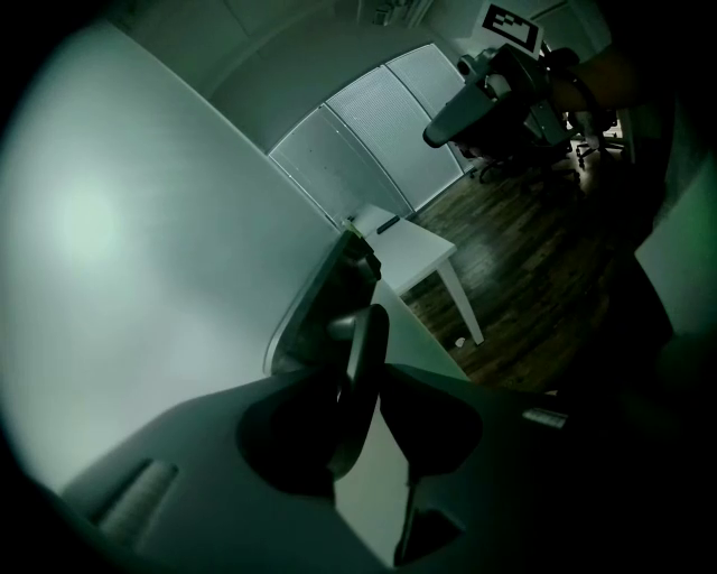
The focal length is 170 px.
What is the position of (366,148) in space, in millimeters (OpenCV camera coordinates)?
(105, -1903, 2004)

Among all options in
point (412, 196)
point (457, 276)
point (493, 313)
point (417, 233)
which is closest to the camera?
point (417, 233)

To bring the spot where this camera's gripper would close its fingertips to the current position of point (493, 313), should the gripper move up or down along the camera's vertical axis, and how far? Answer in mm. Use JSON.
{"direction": "down", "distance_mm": 135}

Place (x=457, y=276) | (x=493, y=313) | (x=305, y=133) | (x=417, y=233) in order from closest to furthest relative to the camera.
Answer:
(x=417, y=233) < (x=493, y=313) < (x=457, y=276) < (x=305, y=133)

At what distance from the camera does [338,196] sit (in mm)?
2363

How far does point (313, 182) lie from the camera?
2.21 metres

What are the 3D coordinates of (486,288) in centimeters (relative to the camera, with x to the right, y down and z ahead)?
(89.2, 3.7, 101.9)

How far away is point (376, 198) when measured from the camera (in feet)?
7.92

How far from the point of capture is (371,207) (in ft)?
5.31

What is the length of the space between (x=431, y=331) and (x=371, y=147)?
245.7 cm

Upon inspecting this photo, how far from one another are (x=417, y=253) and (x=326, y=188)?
2.24 metres

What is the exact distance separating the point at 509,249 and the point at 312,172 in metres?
2.53

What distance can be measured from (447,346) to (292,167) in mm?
2808

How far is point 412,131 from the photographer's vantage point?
186.0 centimetres

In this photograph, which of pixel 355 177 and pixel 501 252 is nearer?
pixel 501 252

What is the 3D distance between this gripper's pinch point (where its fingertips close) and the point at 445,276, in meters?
0.58

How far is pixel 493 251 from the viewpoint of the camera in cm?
113.6

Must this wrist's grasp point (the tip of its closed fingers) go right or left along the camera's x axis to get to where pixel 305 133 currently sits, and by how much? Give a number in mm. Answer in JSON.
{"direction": "left", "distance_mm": 757}

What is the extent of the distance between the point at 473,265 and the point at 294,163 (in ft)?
8.46

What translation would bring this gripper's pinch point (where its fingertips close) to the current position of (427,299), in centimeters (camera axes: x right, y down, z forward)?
(56.4, 8.6, 124.8)

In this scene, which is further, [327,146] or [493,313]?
[327,146]

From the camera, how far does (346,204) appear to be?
2434mm

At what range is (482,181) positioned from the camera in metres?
1.74

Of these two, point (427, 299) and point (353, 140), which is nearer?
point (427, 299)

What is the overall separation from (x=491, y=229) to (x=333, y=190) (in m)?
2.09

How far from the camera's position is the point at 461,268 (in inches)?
51.17

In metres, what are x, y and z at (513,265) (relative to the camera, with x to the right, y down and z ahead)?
(1.089, -0.129, 0.944)
